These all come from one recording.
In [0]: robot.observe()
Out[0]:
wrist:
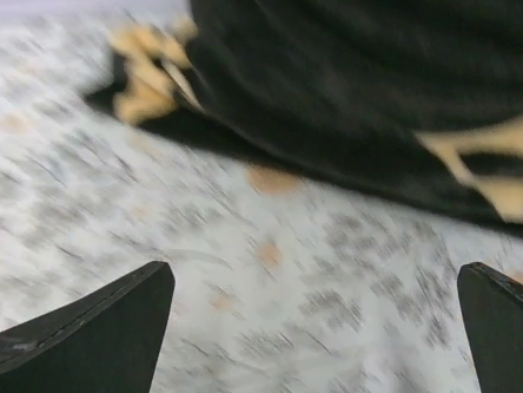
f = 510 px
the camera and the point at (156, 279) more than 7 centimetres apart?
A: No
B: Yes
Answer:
B
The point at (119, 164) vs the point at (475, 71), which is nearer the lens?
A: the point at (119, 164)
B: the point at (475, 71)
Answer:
B
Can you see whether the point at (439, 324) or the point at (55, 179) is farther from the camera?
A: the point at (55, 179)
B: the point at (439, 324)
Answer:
A
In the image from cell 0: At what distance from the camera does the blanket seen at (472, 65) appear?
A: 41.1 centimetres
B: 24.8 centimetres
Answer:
B
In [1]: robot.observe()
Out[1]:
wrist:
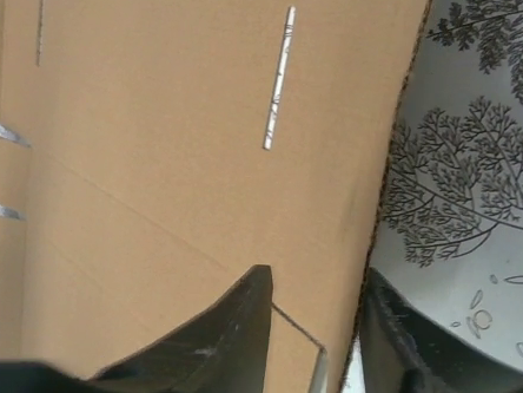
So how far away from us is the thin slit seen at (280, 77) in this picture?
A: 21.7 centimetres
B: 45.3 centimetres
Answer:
A
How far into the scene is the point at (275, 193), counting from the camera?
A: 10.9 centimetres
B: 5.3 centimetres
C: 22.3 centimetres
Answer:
C
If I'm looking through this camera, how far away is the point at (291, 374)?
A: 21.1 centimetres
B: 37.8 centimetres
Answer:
A
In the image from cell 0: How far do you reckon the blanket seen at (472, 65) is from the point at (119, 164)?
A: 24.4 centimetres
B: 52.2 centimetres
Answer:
A
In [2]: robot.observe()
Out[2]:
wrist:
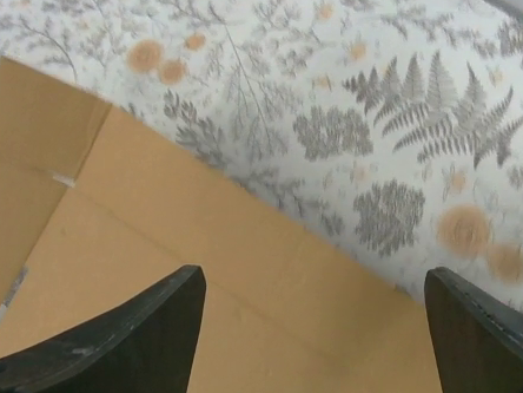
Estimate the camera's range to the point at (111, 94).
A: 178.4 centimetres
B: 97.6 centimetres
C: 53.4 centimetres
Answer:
C
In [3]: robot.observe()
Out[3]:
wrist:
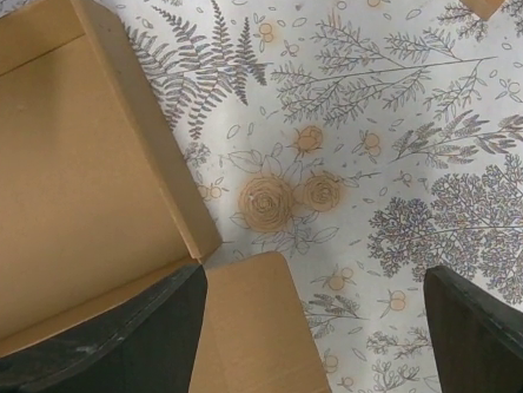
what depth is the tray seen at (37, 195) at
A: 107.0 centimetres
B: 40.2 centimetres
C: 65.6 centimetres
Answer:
B
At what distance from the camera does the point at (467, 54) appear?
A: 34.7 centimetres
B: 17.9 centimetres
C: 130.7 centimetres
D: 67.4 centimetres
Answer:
A
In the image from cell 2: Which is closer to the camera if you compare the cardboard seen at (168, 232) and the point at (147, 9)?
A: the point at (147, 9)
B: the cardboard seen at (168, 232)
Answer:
B
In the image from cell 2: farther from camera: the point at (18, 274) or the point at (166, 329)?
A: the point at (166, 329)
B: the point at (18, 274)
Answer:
B
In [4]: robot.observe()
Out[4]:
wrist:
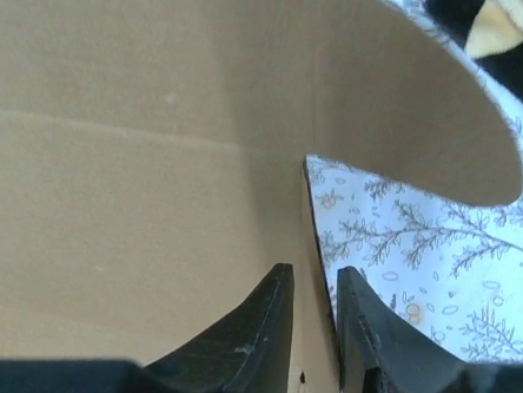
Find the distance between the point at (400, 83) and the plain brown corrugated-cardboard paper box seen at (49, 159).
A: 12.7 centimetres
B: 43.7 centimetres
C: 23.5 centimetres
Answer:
A
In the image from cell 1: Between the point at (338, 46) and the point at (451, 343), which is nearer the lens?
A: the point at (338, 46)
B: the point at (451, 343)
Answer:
B
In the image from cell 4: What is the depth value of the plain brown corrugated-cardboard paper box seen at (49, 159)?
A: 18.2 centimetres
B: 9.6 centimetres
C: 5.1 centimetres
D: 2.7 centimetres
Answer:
A
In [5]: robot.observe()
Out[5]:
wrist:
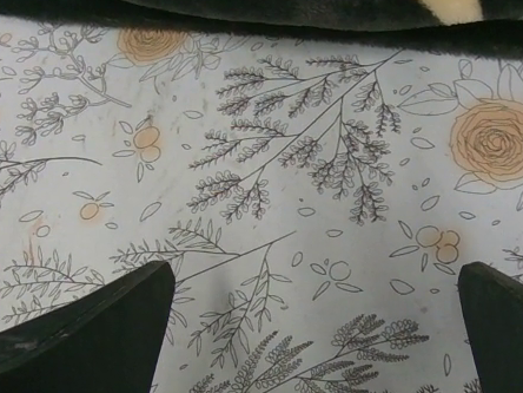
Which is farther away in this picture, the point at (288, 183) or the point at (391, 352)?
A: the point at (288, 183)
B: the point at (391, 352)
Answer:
A
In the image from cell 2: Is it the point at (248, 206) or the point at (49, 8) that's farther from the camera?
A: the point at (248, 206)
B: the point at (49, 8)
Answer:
B
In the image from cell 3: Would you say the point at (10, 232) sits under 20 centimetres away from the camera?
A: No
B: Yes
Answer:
A
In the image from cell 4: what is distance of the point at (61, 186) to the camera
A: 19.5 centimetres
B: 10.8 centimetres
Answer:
A
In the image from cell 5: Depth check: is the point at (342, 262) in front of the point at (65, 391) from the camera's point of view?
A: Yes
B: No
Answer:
B
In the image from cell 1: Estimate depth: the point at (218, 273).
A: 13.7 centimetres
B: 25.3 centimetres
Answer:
B
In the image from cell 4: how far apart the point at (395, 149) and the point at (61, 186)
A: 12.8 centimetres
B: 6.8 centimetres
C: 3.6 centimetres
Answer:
A
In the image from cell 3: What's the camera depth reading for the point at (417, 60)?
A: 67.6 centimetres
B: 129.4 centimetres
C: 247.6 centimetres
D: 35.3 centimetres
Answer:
D
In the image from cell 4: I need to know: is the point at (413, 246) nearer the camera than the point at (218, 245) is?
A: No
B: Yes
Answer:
A
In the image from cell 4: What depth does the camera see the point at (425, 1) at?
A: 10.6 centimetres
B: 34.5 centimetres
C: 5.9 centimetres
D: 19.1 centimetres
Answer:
B
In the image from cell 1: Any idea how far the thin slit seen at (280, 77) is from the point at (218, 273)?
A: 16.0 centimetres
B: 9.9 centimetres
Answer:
B
